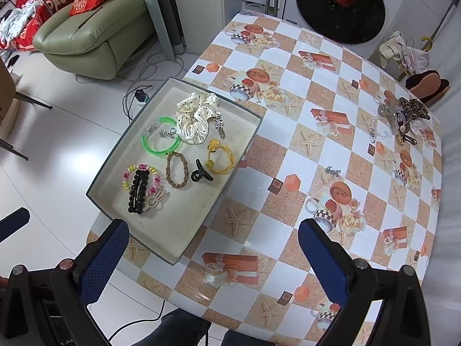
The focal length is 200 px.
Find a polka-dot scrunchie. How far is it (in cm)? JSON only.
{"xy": [197, 118], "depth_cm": 34.7}
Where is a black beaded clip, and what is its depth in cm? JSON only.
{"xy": [137, 191], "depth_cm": 33.9}
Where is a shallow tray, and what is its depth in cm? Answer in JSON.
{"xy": [113, 166], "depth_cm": 36.8}
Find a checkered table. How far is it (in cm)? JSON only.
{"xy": [284, 143], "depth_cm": 36.3}
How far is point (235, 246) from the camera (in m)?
0.318
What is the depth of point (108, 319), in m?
0.745
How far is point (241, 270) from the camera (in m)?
0.305
